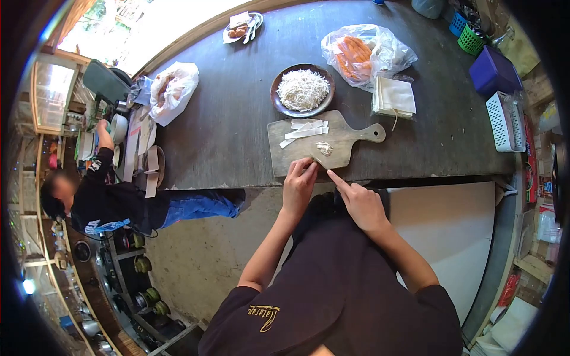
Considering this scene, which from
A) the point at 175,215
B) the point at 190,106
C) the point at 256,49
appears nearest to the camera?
the point at 256,49

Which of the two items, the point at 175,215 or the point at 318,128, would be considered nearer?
the point at 318,128

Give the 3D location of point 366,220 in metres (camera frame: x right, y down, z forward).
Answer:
(0.163, 0.079, 0.349)

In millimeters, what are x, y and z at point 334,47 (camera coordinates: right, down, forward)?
(138, -401, 420)

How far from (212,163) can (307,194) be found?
349mm

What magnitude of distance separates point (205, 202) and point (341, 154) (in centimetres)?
108.6

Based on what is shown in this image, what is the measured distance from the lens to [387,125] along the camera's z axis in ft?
1.406

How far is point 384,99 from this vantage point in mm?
392

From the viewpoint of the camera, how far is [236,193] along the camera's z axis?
1.592 meters

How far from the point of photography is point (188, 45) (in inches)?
26.66

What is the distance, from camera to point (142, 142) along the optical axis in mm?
725

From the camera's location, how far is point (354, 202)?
1.209 ft

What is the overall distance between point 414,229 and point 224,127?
2.374ft

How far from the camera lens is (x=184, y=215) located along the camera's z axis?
1.034 metres

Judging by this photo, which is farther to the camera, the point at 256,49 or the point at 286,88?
the point at 256,49

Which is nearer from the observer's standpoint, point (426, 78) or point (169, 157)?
point (426, 78)

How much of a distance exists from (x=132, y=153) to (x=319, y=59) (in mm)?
1066

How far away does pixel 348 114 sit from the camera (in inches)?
18.42

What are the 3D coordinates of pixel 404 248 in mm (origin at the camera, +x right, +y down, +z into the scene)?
(245, 138, 308)

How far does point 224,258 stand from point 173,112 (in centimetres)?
153.0

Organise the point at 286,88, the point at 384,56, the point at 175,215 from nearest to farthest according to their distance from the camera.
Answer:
the point at 384,56 < the point at 286,88 < the point at 175,215

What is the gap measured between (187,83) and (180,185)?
0.399 meters

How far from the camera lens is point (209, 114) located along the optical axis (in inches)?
23.42
